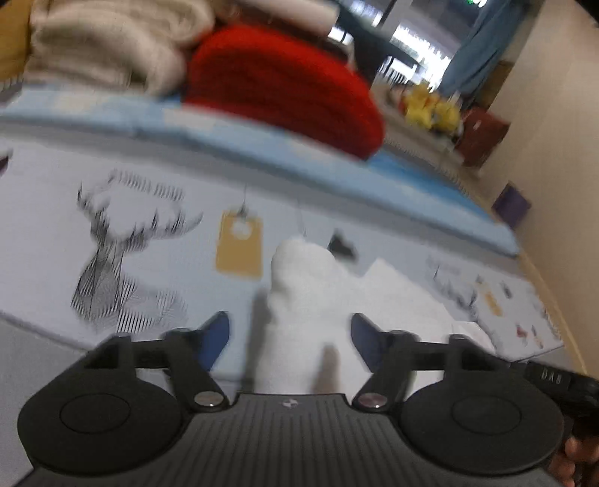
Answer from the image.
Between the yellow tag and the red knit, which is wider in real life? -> The red knit.
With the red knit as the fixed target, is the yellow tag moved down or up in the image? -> Up.
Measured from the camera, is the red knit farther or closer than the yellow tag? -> Farther.
